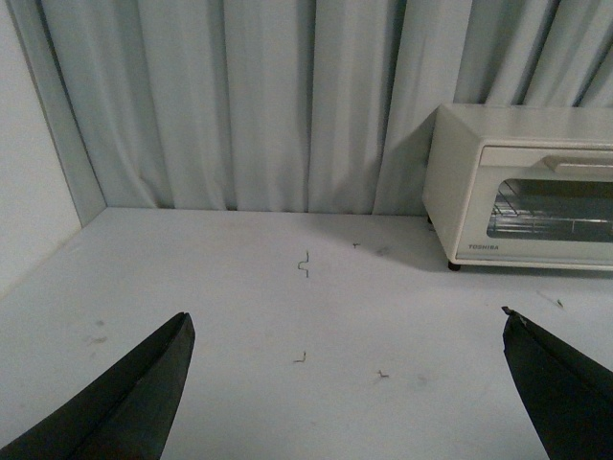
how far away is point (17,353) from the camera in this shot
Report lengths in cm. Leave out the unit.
41.4
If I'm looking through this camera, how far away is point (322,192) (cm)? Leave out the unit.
66.0
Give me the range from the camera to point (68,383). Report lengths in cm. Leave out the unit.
38.2
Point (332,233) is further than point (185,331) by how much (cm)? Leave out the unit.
54.9
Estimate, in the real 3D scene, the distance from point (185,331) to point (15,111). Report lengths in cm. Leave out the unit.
57.4
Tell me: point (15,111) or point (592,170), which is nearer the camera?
point (592,170)
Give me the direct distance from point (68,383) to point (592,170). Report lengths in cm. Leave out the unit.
60.5
